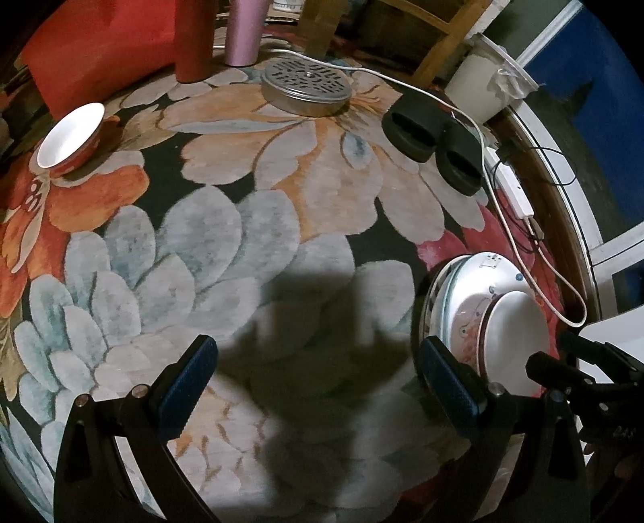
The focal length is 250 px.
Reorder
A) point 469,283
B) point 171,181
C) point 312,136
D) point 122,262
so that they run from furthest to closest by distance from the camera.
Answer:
1. point 312,136
2. point 469,283
3. point 171,181
4. point 122,262

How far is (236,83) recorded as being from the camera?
28.9 cm

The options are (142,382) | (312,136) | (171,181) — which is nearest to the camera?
(142,382)

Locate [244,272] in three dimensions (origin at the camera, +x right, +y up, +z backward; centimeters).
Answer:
(-6.7, -0.4, -20.9)

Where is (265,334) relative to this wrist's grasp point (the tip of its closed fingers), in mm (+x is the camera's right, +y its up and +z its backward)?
(-46, -20, -68)

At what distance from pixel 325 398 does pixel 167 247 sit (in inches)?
7.64

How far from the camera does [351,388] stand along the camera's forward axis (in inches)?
7.99

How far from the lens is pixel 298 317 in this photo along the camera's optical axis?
0.211 metres

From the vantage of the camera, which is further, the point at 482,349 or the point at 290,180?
the point at 290,180

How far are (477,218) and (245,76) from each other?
44.8 cm

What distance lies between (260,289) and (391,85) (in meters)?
0.515

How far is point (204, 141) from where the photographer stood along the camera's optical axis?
0.239 m

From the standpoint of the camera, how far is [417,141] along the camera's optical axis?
1.069 ft

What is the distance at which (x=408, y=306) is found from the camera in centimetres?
24.8

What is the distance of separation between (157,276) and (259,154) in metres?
0.169

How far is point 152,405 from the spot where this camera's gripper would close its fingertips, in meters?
0.092

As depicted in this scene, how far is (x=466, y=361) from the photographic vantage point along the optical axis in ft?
0.611

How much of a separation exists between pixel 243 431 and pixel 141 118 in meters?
0.386

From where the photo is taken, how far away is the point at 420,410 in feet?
0.695

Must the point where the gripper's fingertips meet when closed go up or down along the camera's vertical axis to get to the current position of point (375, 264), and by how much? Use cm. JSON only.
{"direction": "up", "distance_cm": 3.9}

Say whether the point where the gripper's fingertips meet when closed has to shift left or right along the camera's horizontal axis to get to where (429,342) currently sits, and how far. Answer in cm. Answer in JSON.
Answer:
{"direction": "right", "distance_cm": 4.9}

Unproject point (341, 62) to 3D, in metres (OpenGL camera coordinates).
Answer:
(0.043, 0.444, -0.399)

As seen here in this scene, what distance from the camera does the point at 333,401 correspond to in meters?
0.195

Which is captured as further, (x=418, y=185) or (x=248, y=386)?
(x=418, y=185)

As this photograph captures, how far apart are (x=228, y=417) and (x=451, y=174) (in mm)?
421

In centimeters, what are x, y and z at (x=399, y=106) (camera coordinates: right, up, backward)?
(12.8, 26.5, -32.8)
